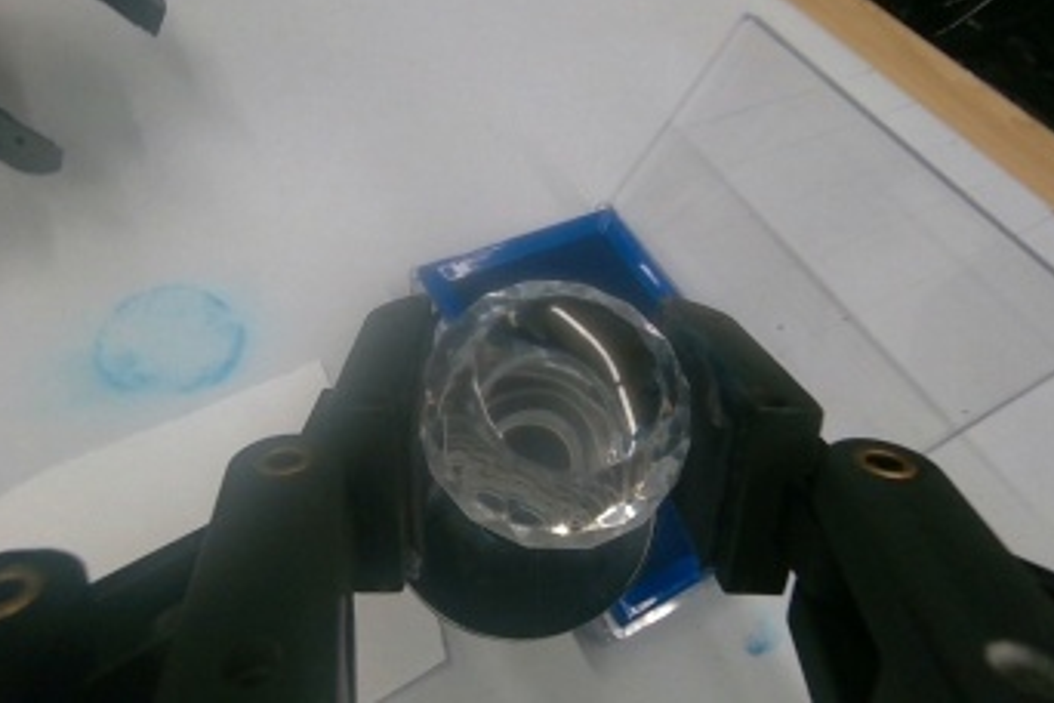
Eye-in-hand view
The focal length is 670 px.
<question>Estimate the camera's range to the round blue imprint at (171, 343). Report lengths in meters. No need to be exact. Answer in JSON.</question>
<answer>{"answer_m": 0.23}</answer>
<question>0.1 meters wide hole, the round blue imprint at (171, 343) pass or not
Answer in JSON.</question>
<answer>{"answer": true}</answer>
